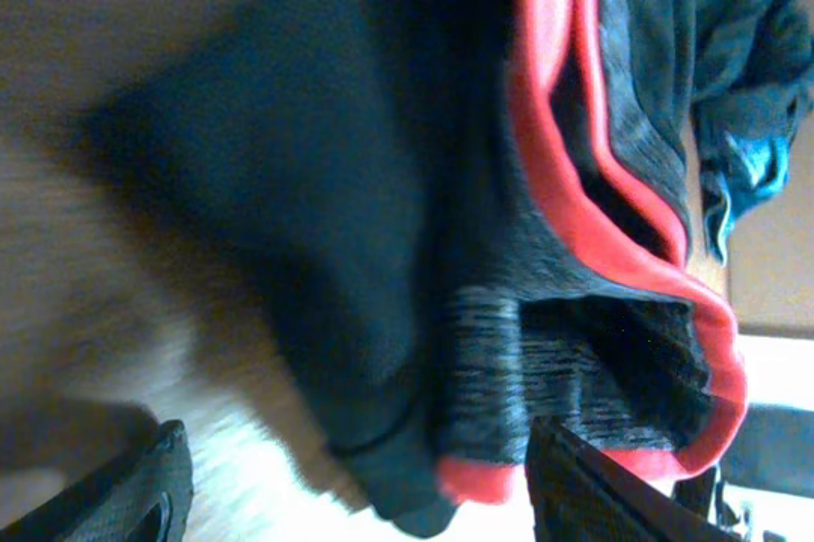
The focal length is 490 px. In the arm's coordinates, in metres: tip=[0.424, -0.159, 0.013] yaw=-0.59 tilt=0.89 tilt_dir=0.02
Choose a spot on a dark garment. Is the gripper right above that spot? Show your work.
Dark garment: pixel (320, 143)
Going straight down, the gripper lands at: (270, 414)
Offset right in the image ≈ -0.005 m (measured parallel to the ground, though from here the point appears right of the landing spot)
Offset up in the image ≈ 0.058 m
Image right, in the arm's axes = (cos(yaw), sin(yaw)) = (cos(-0.59), sin(-0.59)) = (0.831, -0.556)
Image up, in the arm's axes = (-sin(yaw), cos(yaw)) = (0.556, 0.831)
Move = offset right * image right + offset up * image up = -0.005 * (0.831, -0.556) + 0.058 * (0.556, 0.831) = (0.028, 0.051) m
New position = tip + move = (0.424, -0.159) + (0.028, 0.051) = (0.452, -0.108) m
Distance to move = sqrt(0.028^2 + 0.051^2) = 0.058 m
Lined up (within 0.02 m)? 0.058 >= 0.02, so no
